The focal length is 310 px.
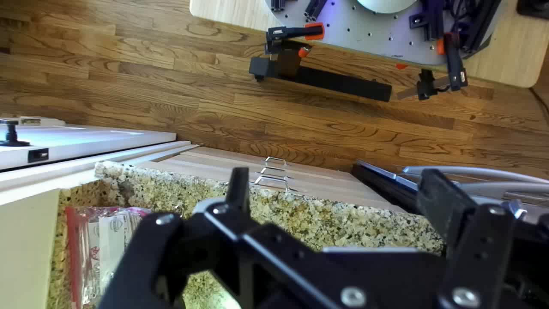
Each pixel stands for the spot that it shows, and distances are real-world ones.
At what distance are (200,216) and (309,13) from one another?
623 millimetres

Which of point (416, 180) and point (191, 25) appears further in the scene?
point (191, 25)

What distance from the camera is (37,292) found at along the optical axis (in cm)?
57.4

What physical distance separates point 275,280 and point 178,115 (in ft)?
5.712

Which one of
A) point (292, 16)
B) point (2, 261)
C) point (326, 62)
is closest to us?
point (2, 261)

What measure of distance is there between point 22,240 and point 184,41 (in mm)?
1376

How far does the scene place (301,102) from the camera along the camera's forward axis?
1.689m

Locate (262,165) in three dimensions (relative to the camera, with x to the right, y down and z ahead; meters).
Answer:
(-0.054, 0.038, 1.214)

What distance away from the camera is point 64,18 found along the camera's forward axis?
1.675m

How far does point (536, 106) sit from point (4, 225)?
2196 mm

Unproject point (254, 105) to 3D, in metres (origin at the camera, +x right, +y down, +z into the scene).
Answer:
(-0.121, -0.267, 1.701)

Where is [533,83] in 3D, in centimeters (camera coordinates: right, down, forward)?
(51.1, -14.3, 62.6)

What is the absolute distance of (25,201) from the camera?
1.700 ft

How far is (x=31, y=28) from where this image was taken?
168.3 cm

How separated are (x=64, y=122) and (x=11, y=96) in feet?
1.035

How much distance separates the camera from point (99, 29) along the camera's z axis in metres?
1.678

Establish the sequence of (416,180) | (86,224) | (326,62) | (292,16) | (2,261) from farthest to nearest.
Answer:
1. (326,62)
2. (416,180)
3. (292,16)
4. (86,224)
5. (2,261)

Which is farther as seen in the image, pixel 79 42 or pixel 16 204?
pixel 79 42

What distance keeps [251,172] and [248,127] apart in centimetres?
78.8

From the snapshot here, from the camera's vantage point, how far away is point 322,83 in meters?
1.602

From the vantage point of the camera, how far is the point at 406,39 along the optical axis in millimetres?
639

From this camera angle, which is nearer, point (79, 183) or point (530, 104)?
point (79, 183)

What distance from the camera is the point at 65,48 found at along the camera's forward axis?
5.551ft
